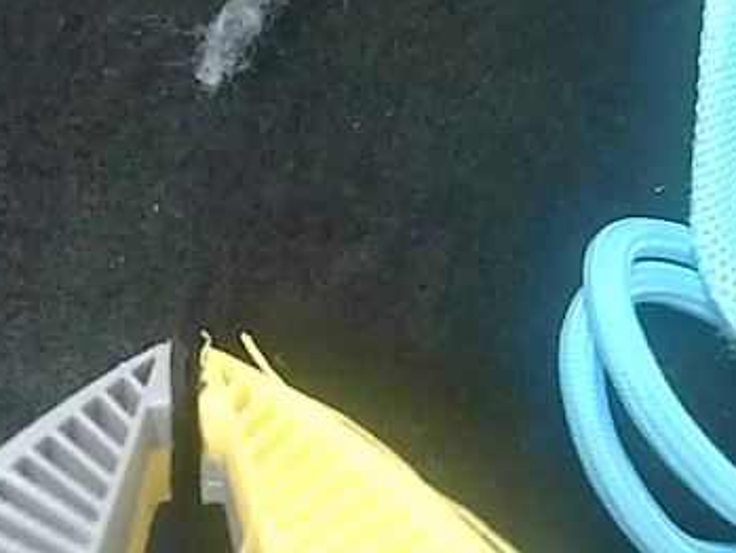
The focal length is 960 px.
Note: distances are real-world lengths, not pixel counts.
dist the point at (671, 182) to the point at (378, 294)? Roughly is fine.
About 50 millimetres.
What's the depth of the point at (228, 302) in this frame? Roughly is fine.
146 millimetres.
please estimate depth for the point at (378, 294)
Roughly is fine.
It's 149 millimetres away.
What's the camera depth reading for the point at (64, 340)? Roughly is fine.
It's roughly 142 millimetres from the lens.
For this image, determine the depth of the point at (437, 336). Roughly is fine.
Somewhere near 150 millimetres.
